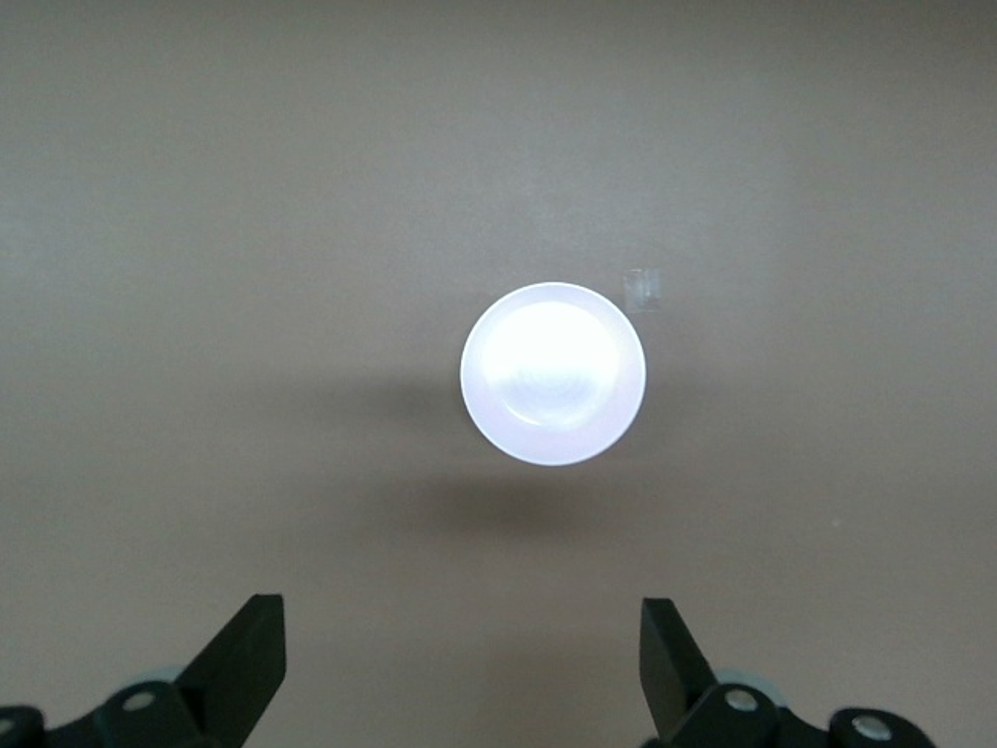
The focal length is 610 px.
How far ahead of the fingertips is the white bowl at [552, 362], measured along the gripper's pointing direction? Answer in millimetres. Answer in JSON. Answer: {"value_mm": 273}
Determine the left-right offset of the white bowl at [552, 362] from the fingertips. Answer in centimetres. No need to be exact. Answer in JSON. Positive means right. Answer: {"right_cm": 4}
